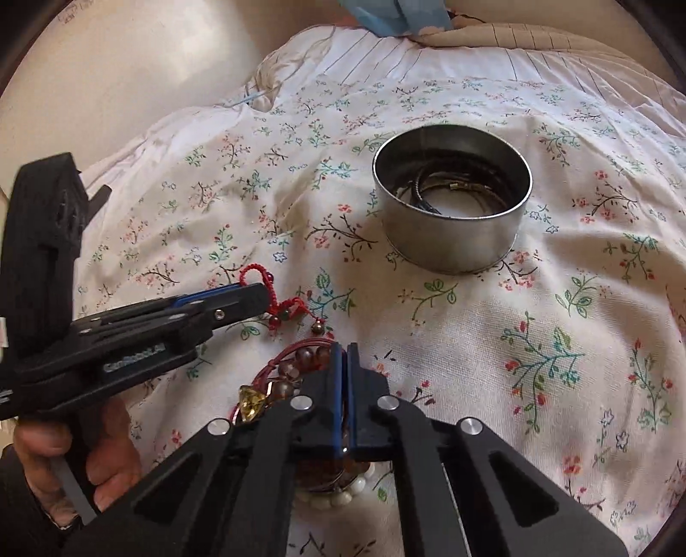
At what distance from the camera does point x=502, y=329 appear in m? Just the number.
0.115
Quick sanity check: point x=275, y=394 more than 0.05 m out from the camera?
yep
Less than 0.08 m between the lens and point x=288, y=272?
nope
